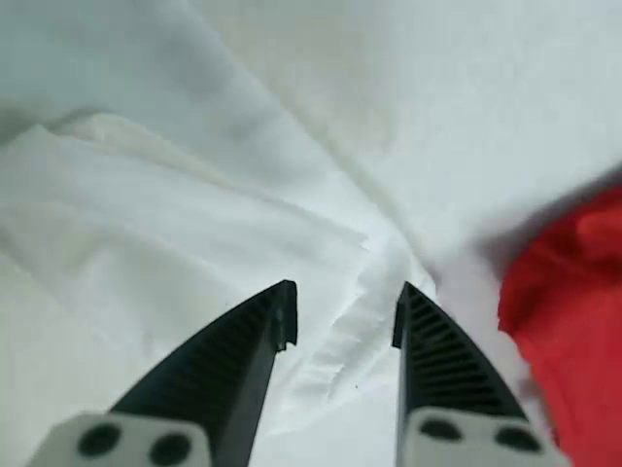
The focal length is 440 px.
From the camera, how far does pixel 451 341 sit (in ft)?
0.339

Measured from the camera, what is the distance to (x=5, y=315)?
175mm

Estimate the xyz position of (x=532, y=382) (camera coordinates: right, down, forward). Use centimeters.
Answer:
(9.5, 6.7, 20.0)

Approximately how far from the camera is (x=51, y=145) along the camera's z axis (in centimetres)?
15.4

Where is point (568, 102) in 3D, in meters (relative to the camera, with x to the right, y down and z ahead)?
(0.089, -0.047, 0.159)

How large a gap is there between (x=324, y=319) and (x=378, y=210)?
0.052 metres

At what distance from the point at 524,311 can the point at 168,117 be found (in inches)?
5.54

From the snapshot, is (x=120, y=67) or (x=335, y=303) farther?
(x=335, y=303)

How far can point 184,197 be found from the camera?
163 millimetres

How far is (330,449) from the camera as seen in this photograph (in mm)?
207

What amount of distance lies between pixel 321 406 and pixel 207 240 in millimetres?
92

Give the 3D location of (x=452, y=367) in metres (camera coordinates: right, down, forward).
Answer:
(0.028, 0.029, 0.095)

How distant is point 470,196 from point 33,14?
162 millimetres

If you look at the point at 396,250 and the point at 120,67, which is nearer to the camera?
the point at 120,67

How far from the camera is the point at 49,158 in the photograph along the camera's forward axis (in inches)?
6.10

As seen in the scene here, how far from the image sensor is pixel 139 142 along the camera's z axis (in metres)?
0.155

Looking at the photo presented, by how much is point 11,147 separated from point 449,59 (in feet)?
0.509

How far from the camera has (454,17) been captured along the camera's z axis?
5.80 inches

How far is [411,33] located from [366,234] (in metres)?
0.073

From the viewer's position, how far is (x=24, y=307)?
0.571 ft
